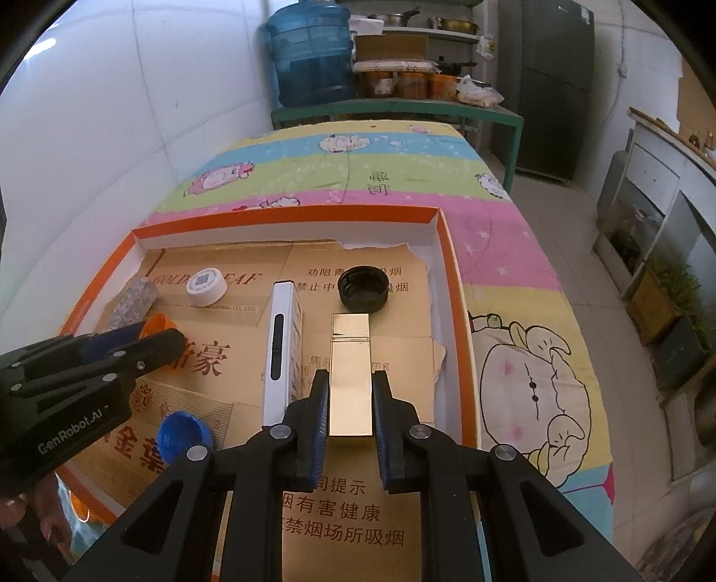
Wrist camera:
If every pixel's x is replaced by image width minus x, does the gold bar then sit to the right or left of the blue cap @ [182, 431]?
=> left
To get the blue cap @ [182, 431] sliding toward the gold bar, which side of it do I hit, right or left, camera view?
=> left
